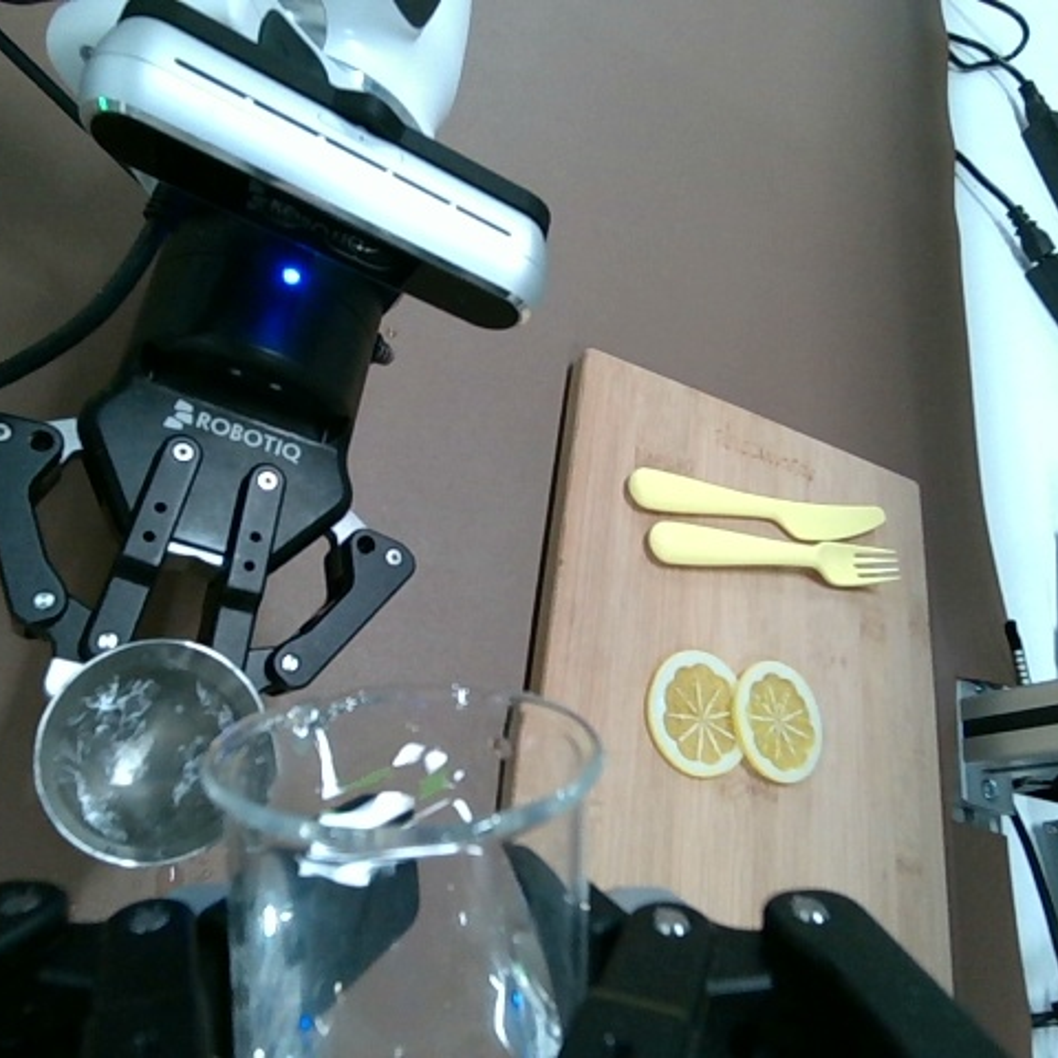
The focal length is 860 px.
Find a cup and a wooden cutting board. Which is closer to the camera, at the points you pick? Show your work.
Cup: pixel (411, 898), depth: about 11.0 cm
Wooden cutting board: pixel (732, 838), depth: about 39.0 cm
Compare the depths: 11.0 < 39.0
Closer: cup
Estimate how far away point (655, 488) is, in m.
0.432
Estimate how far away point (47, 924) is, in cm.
10.2
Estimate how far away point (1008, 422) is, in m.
0.625
